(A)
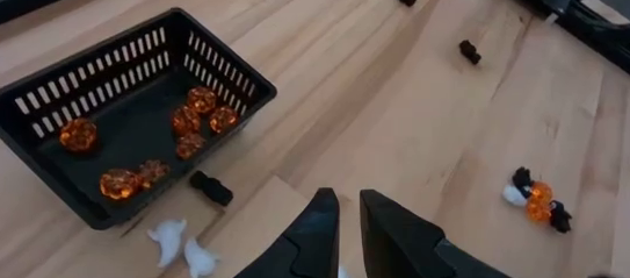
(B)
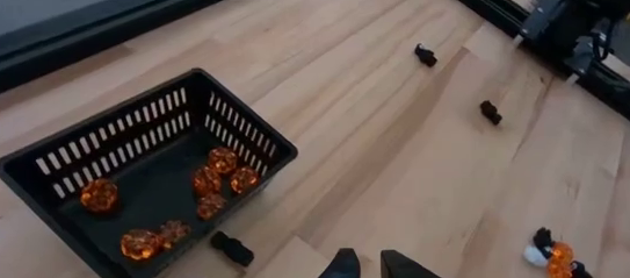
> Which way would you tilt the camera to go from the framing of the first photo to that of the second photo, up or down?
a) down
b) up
b
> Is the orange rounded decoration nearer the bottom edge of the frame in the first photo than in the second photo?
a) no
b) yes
a
